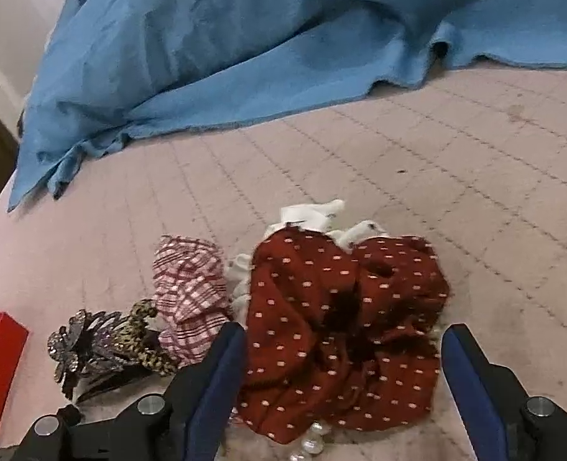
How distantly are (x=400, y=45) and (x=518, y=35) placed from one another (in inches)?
4.29

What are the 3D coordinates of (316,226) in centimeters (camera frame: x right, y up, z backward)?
(1.5, 0.2, -17.0)

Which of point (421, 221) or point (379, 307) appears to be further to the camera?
point (421, 221)

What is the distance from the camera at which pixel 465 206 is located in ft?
0.61

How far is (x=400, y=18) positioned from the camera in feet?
1.01

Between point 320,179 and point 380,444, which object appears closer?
point 380,444

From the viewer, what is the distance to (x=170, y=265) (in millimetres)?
168

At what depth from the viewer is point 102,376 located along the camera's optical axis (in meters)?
0.20

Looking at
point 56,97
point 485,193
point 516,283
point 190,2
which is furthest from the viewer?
point 56,97

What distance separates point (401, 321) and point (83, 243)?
343 millimetres

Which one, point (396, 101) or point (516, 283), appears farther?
point (396, 101)

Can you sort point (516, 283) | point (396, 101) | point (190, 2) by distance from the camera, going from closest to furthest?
point (516, 283), point (396, 101), point (190, 2)

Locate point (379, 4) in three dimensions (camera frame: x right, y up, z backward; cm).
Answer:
(8.1, 20.8, -30.0)

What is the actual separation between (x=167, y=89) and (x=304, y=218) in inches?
13.85

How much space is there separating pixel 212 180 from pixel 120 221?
112mm

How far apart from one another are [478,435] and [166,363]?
0.17 meters

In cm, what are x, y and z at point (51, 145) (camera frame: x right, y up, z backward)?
(-39.7, 13.8, -54.9)

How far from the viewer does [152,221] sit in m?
0.32

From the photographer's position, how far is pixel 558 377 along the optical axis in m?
0.11

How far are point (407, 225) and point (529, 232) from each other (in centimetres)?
6.6

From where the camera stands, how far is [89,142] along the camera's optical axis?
0.53 m

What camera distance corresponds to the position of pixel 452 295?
0.527 feet

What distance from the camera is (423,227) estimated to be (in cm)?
19.3
